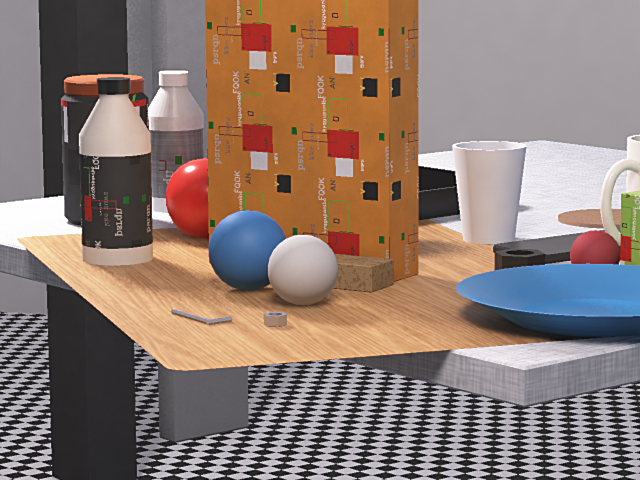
The range from the camera to pixel 553,105 is 4.53 meters.
The range from the camera to the bottle at 173,132 is 2.24 meters.
Of pixel 57,190 and the hex key at 200,318, the one with the larger depth is pixel 57,190.
The Euclidean distance from the nut at 275,319 to the ball at 302,270 measures 0.07 meters.
The depth of the ball at 302,270 is 1.74 meters.
